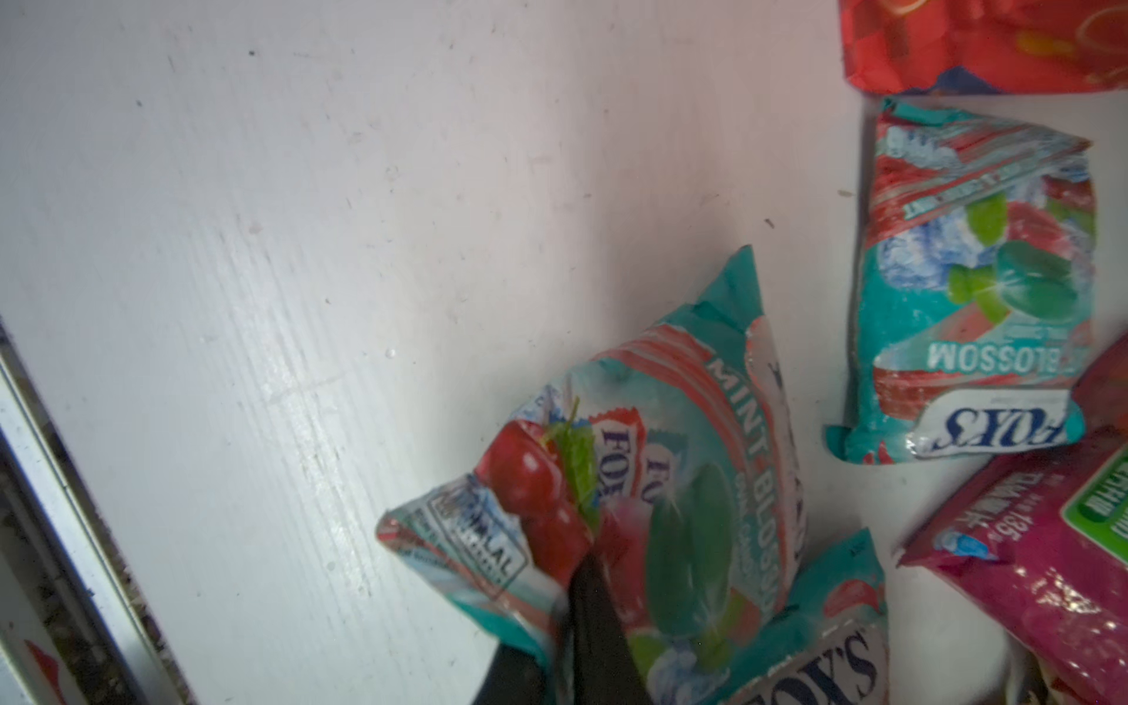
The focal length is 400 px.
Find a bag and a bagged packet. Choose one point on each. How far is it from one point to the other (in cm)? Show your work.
Bag: at (918, 45), depth ≈ 14.6 cm
Bagged packet: at (973, 339), depth ≈ 15.4 cm
Difference in the image plane ≈ 10.6 cm
Depth difference = 15.4 - 14.6 = 0.8 cm
Total distance = sqrt(difference in the image plane^2 + depth difference^2) = sqrt(10.6^2 + 0.8^2) = 10.6 cm
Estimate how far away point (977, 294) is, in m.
0.154
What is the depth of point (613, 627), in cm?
6.9
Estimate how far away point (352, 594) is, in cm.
13.2
